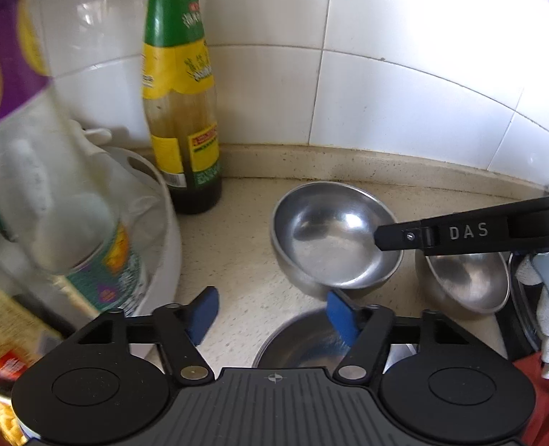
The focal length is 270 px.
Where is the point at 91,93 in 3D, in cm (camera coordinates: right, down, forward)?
(-22.7, -16.3, 24.4)

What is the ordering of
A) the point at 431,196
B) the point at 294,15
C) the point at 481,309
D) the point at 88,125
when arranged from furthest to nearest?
1. the point at 431,196
2. the point at 88,125
3. the point at 294,15
4. the point at 481,309

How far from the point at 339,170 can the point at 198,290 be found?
230 mm

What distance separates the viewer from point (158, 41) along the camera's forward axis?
6.14 inches

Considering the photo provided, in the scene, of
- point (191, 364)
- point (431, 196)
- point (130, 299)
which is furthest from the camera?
point (431, 196)

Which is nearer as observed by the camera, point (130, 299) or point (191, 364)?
point (191, 364)

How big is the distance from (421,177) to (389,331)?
0.341 meters

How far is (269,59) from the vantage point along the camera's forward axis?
245mm

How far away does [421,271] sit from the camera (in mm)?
216

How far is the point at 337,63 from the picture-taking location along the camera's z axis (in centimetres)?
24.9

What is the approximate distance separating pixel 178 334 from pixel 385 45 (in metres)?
0.317

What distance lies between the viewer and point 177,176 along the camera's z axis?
0.248 m

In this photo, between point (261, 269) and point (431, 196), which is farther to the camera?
point (431, 196)

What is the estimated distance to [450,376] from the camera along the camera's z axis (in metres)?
0.048

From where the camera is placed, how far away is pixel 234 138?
31.7 centimetres

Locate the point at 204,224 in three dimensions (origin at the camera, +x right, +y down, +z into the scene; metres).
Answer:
(-0.077, 0.001, 0.286)

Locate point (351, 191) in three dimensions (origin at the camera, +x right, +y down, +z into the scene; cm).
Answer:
(7.3, -3.0, 24.2)

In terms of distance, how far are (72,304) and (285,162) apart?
0.278 m

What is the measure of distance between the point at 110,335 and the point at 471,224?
0.174 m

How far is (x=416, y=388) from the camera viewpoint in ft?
0.157

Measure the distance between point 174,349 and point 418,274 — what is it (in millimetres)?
226

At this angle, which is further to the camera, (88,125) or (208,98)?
(88,125)

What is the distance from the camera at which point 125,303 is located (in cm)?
14.0
